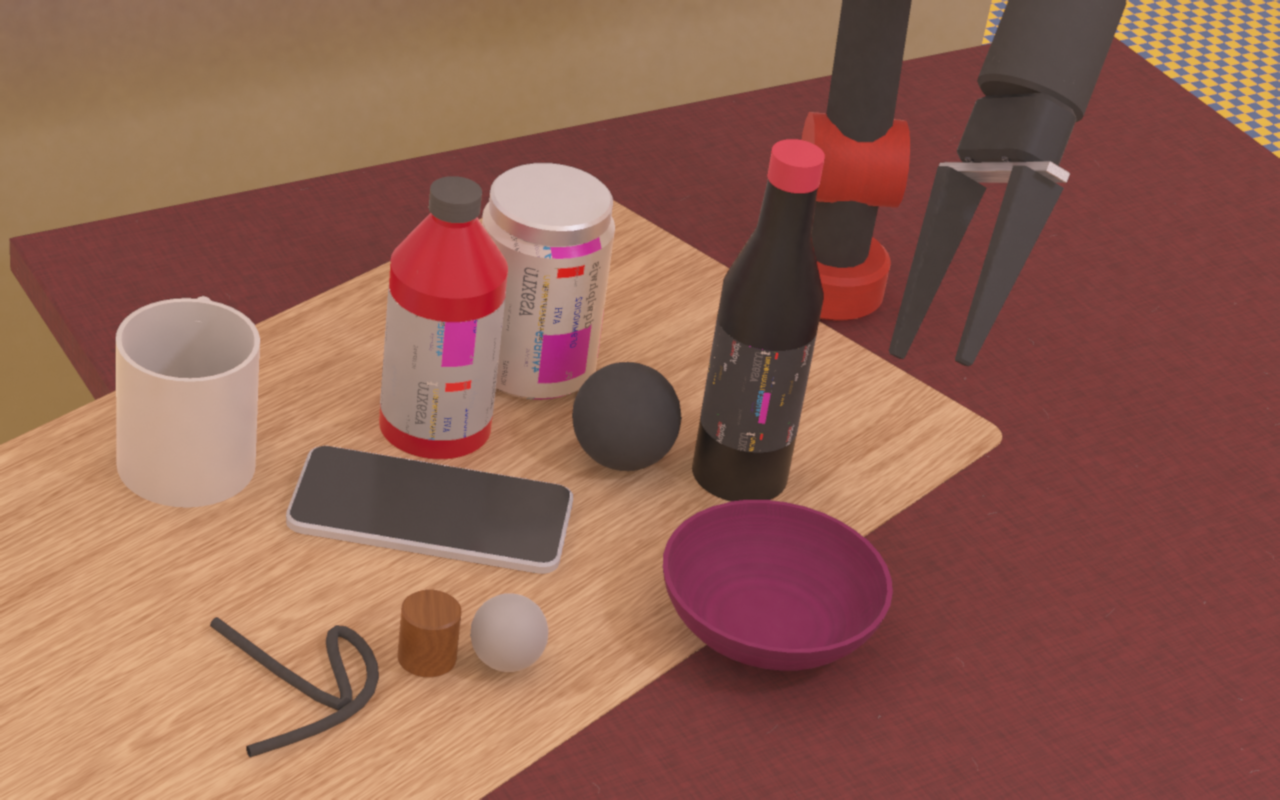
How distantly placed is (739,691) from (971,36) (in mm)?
1014

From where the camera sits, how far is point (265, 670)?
134.9 cm

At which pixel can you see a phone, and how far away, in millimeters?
(431, 509), 1462 millimeters

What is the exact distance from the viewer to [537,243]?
4.924 feet

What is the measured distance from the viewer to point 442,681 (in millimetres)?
1358

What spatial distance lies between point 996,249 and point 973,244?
444 mm

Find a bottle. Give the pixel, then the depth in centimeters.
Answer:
[443, 329], 145.5 centimeters

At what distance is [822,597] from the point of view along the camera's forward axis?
56.81 inches

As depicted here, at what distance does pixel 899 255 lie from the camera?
176.3cm

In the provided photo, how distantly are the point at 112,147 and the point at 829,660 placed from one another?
74.6 cm

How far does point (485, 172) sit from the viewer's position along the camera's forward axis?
1.786 m

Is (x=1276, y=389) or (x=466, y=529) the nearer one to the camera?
(x=466, y=529)

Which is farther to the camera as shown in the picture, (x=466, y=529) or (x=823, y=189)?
(x=823, y=189)

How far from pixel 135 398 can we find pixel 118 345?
3.2cm

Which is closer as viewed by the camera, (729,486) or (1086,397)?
(729,486)

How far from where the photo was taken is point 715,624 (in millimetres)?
1416

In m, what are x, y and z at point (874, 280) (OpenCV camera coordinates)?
(0.158, -0.080, 1.673)

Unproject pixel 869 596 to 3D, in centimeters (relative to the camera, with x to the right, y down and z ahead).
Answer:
(13.1, 11.2, 142.3)

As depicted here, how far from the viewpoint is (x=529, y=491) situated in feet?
4.875
